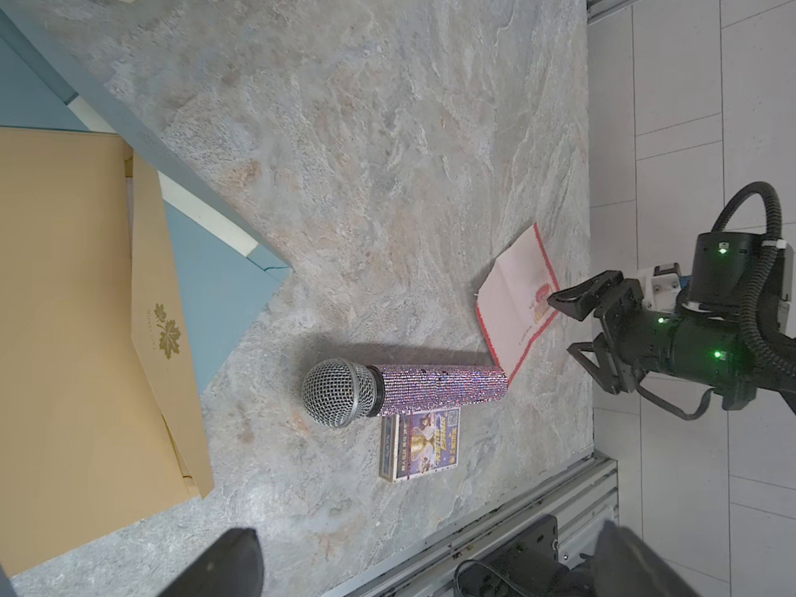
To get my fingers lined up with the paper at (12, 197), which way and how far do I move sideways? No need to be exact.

left: 22 centimeters

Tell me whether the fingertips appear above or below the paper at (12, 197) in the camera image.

below

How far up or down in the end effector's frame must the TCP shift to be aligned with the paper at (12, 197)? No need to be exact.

up: 3 centimeters

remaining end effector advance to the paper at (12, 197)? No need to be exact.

16 centimeters

